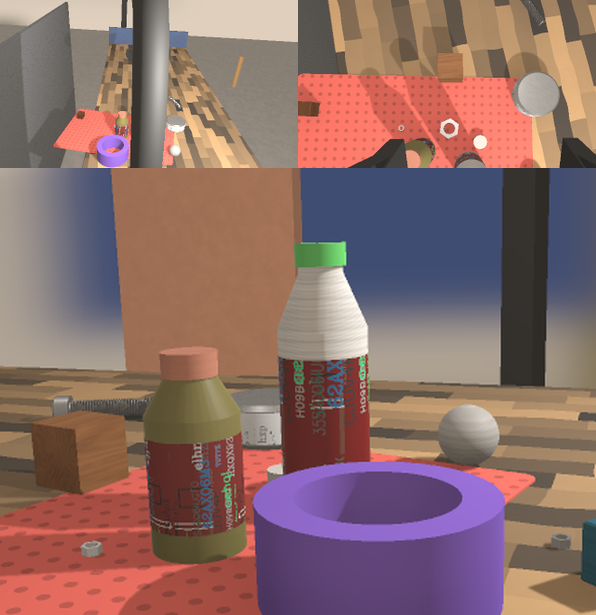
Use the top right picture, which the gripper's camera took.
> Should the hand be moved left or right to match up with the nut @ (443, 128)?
Left
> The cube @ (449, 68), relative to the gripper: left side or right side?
Left
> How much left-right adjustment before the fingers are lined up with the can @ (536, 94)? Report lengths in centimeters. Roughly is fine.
10 cm to the right
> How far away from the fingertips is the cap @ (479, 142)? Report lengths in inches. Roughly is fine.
12 in
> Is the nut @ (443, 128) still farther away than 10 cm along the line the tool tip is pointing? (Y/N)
Y
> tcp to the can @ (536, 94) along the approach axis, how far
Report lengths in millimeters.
284 mm
